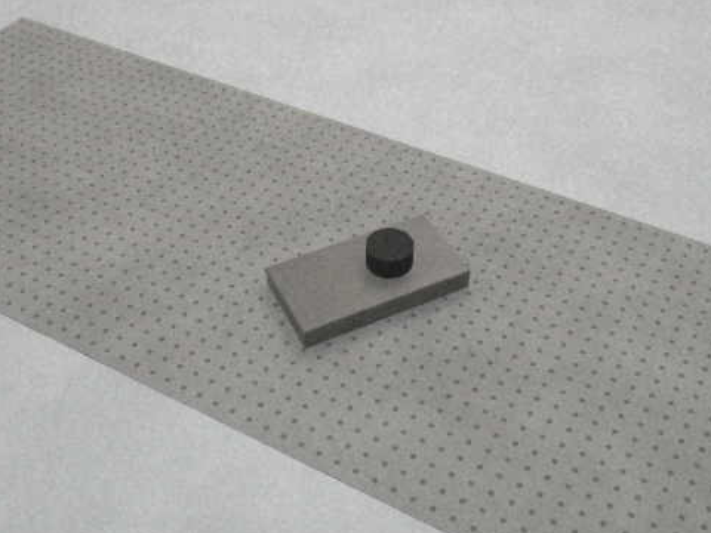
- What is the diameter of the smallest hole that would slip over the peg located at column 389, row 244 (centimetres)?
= 2.4
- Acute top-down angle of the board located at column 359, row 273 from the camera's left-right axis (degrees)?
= 26
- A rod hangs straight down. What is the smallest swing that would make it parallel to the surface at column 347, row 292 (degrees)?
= 90
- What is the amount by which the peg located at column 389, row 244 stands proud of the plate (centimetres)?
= 1.2
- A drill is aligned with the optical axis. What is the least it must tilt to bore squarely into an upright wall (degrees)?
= 45
